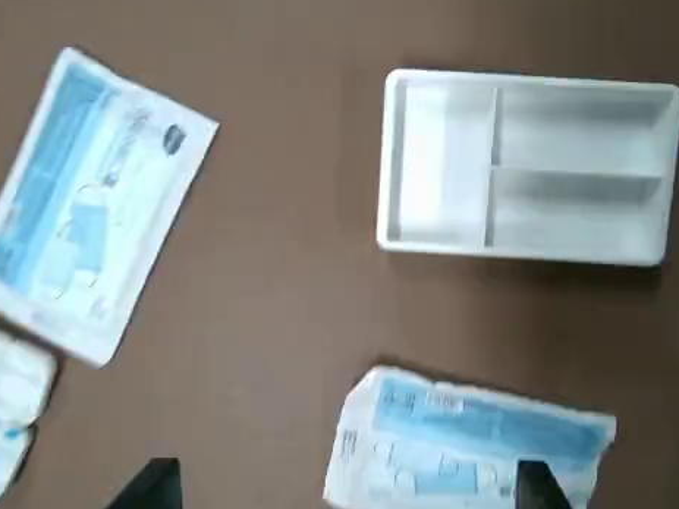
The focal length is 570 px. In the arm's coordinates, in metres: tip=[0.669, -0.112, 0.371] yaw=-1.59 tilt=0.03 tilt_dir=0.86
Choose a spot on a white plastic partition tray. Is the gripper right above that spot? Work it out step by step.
White plastic partition tray: pixel (518, 166)
Going straight down, the gripper lands at: (388, 297)
Offset right in the picture ~ 0.113 m
Offset up in the picture ~ 0.113 m
Picture right, in the arm's axes = (cos(yaw), sin(yaw)) = (cos(-1.59), sin(-1.59)) = (-0.019, -1.000)
Picture up, in the arm's axes = (-sin(yaw), cos(yaw)) = (1.000, -0.019)
Move = offset right * picture right + offset up * picture up = 0.113 * (-0.019, -1.000) + 0.113 * (1.000, -0.019) = (0.111, -0.115) m
New position = tip + move = (0.669, -0.112) + (0.111, -0.115) = (0.780, -0.227) m
Distance to move = sqrt(0.111**2 + (-0.115)**2) = 0.160 m
Lined up (within 0.02 m)? 0.160 >= 0.02, so no
